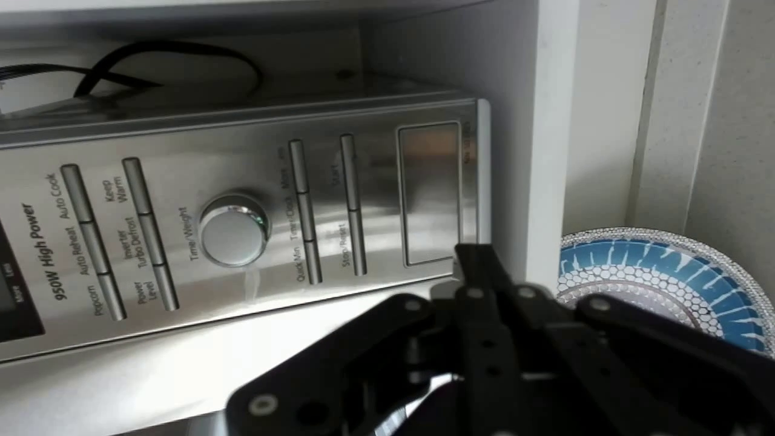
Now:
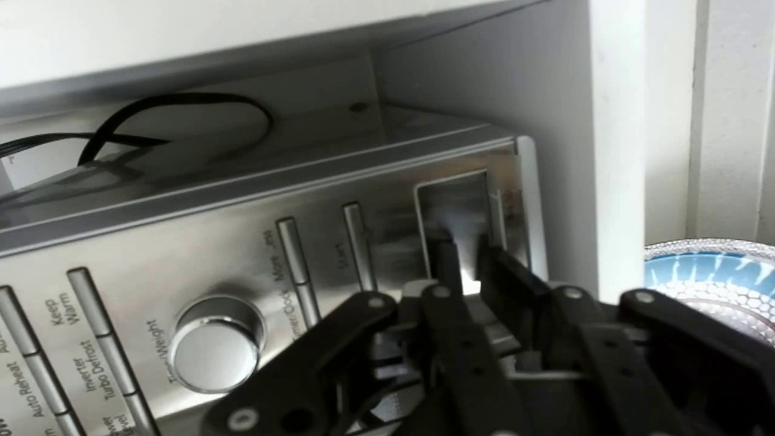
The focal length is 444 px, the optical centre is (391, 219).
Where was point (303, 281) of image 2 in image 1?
[303, 191]
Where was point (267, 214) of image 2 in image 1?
[282, 134]
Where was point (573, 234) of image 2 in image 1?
[513, 182]
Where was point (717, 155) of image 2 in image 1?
[657, 157]
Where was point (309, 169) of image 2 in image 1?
[313, 106]
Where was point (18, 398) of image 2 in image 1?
[71, 257]
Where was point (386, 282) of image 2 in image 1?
[367, 201]
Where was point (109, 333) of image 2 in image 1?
[148, 213]
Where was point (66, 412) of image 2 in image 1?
[107, 273]
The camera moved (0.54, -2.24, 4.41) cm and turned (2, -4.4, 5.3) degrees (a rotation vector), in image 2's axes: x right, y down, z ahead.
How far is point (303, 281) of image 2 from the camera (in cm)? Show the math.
Match in image 1: (303, 191)
Lens distortion: small
Corrected for the turn = (303, 191) rotated by (-2, 4.4, -5.3) degrees = (337, 213)
Shift in y = 213 - 281 = -68 px
Pixels from centre = 213 - 219 = -6 px
Depth = (focal length * move down - pixels from centre * move ahead) / shift = (444 * (-2.24) - (-6) * 4.41) / (-68) = (-994.56 - (-26.46)) / (-68) = -968.1 / (-68) = 14.2 cm
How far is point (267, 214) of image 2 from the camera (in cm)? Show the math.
Match in image 1: (282, 134)
Lens distortion: small
Corrected for the turn = (282, 134) rotated by (-2, 4.4, -5.3) degrees = (312, 160)
Shift in y = 160 - 214 = -54 px
Pixels from centre = 160 - 219 = -59 px
Depth = (focal length * move down - pixels from centre * move ahead) / shift = (444 * (-2.24) - (-59) * 4.41) / (-54) = (-994.56 - (-260.19)) / (-54) = -734.37 / (-54) = 13.6 cm
